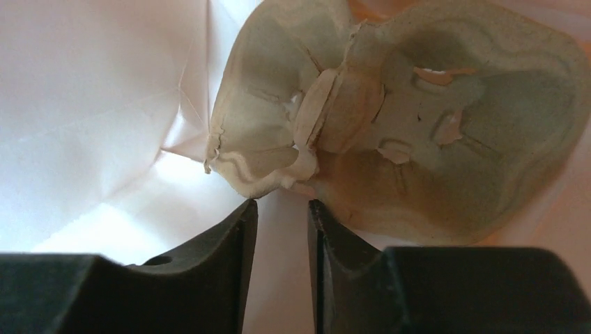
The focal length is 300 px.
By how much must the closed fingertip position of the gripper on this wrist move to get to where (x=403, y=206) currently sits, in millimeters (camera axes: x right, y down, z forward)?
(66, 2, 16)

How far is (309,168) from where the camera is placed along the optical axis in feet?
0.463

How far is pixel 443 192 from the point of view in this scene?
16.7cm

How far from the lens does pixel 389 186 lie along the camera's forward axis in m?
0.169

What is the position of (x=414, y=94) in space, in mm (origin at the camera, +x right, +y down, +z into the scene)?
(62, -40, 157)

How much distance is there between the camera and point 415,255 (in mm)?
35

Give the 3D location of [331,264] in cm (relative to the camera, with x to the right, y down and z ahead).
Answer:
(0.9, 2.4, 7.7)

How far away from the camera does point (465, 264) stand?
0.033m

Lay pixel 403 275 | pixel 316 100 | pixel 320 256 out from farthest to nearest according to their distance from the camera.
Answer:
pixel 316 100
pixel 320 256
pixel 403 275

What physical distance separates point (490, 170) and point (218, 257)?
0.146m

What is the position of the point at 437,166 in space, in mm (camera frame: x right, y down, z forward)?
(80, -2, 170)

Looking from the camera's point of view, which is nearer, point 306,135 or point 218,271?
point 218,271

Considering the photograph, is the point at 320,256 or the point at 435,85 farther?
the point at 435,85

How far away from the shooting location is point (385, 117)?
16.5 cm

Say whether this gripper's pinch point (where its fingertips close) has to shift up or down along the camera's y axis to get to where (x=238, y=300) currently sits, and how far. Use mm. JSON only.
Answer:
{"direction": "down", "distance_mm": 32}

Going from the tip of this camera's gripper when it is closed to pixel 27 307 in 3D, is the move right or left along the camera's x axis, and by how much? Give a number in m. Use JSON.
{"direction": "left", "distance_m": 0.019}

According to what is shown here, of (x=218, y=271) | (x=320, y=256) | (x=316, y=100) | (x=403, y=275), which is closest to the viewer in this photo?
(x=403, y=275)

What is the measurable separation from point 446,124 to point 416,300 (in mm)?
151

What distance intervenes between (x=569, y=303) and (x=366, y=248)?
0.057 metres

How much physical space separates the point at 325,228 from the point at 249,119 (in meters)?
0.089

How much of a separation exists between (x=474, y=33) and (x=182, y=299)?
0.138m

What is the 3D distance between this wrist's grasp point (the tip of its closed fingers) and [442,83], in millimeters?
103

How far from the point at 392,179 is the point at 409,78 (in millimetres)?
55

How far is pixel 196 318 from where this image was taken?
0.212ft

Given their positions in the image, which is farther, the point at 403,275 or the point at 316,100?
the point at 316,100

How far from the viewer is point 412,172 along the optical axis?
0.173 metres

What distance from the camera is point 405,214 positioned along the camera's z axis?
164 mm
